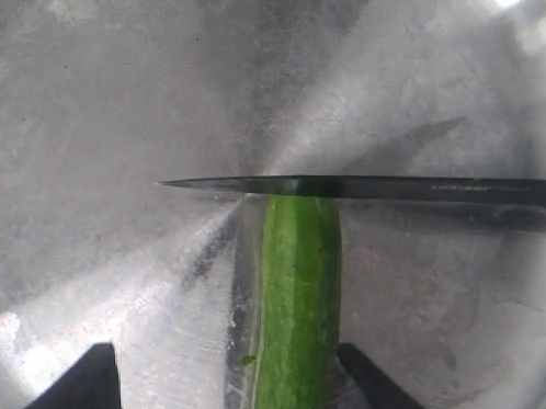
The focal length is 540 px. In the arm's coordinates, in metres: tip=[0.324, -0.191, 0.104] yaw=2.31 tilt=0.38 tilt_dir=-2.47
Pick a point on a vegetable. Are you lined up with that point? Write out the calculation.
Vegetable: pixel (291, 363)
Spot straight below the gripper: (215, 328)
Error right in the picture ≈ 0.021 m
Error up in the picture ≈ -0.004 m
Picture right, in the arm's axes = (cos(yaw), sin(yaw)) = (cos(2.31), sin(2.31)) = (-0.674, 0.739)
Picture up, in the arm's axes = (-sin(yaw), cos(yaw)) = (-0.739, -0.674)
Move = error right × picture right + error up × picture up = 0.021 × (-0.674, 0.739) + (-0.004) × (-0.739, -0.674) = (-0.011, 0.018) m
Goal = tip + move = (0.324, -0.191) + (-0.011, 0.018) = (0.313, -0.173) m
Distance to move = √((-0.011)² + 0.018²) = 0.021 m
Lined up (within 0.02 m)? 0.021 ≥ 0.02, so no
